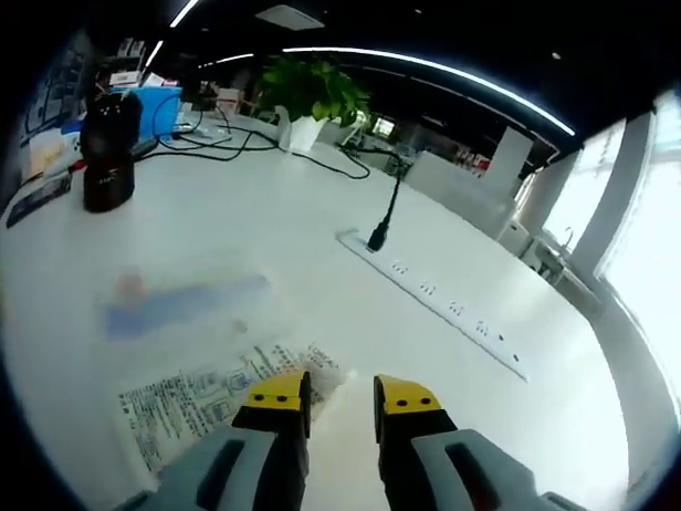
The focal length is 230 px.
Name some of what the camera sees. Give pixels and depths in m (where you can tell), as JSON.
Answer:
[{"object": "stand", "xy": [107, 150]}, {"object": "white power strip", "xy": [442, 300], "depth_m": 0.251}, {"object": "potted plant", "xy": [307, 95], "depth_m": 0.536}, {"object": "white counter", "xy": [317, 289], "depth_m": 0.201}]

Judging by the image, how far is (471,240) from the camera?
524 millimetres

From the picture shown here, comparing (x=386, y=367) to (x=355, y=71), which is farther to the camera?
(x=355, y=71)

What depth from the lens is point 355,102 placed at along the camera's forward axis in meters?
0.599

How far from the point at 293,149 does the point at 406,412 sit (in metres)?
0.721

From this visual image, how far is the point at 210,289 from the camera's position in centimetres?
15.8

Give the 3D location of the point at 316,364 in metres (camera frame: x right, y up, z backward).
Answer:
(-0.016, -0.069, -0.138)

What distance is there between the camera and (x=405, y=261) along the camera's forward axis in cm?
29.8

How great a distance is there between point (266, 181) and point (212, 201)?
0.129 meters

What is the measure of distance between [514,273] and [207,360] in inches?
24.07

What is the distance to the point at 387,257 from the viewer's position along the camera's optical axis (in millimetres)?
292

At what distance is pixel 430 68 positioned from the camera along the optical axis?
9.843ft

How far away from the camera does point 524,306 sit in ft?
1.059

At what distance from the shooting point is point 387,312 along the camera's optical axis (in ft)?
0.673

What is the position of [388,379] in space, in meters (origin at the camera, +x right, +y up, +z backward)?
(0.022, -0.057, -0.095)

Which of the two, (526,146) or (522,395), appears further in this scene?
(526,146)

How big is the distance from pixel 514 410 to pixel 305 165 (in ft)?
1.955

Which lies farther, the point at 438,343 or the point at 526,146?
the point at 526,146
